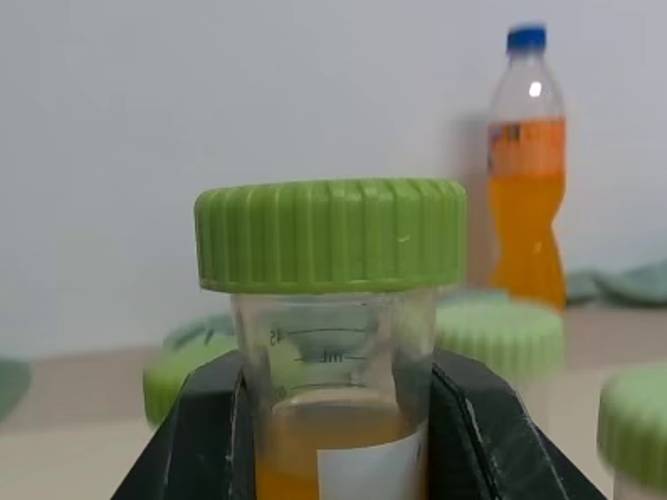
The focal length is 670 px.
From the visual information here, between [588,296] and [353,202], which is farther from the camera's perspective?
[588,296]

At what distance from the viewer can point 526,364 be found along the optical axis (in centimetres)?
15.6

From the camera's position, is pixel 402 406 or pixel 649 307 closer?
pixel 402 406

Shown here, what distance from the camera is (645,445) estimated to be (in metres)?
0.11

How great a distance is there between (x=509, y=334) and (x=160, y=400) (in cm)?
8.0

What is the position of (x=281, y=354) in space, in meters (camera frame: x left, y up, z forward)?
(0.006, -0.013, 0.081)

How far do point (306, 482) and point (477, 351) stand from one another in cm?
8.3

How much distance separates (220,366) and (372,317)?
25mm

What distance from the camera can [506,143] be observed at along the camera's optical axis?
0.56m

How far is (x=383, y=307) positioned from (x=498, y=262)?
0.52 metres

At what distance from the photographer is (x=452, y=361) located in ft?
0.30

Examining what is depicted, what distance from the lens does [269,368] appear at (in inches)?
3.23

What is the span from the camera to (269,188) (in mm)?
77

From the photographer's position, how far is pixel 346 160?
23.97 inches

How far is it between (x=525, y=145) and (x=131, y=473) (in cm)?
52.5

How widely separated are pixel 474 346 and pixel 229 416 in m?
0.09

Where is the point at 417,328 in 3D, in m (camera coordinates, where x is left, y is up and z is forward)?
(-0.010, -0.010, 0.082)

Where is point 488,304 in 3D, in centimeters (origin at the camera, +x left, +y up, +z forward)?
(-3.9, -1.4, 17.5)

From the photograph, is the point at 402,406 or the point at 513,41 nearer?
the point at 402,406

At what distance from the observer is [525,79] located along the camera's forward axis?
1.845ft

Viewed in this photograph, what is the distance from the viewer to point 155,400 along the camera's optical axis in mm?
127
